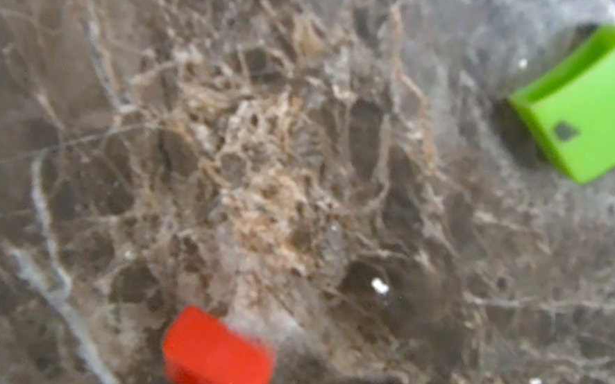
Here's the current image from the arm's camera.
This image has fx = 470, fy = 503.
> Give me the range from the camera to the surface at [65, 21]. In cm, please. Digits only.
7.3
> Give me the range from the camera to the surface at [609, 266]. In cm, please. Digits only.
9.2
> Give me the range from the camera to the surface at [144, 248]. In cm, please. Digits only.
8.7
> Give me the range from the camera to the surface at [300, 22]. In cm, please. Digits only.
7.5
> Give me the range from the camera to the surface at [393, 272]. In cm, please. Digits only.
9.1
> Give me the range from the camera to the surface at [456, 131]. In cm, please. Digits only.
8.2
